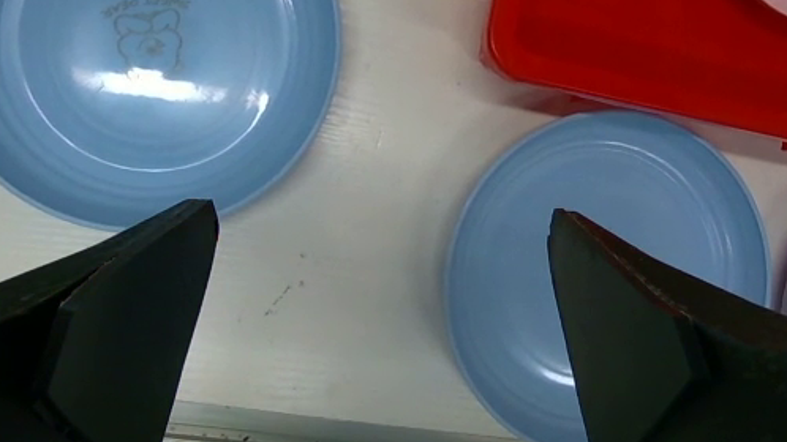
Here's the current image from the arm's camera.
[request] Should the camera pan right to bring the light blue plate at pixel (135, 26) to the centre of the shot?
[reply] no
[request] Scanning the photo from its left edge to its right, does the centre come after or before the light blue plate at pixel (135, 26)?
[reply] after
